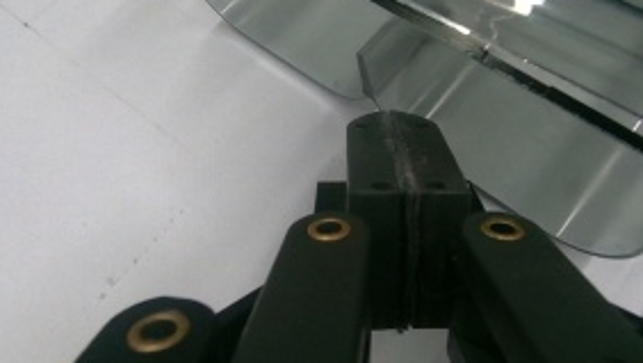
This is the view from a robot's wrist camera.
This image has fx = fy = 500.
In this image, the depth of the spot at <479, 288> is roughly 67 mm.
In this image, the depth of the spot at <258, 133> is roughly 123 mm.
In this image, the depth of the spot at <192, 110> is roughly 130 mm.
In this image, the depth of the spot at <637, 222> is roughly 97 mm.
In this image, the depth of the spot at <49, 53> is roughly 148 mm.
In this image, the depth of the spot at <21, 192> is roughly 130 mm.
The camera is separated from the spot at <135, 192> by 123 mm.
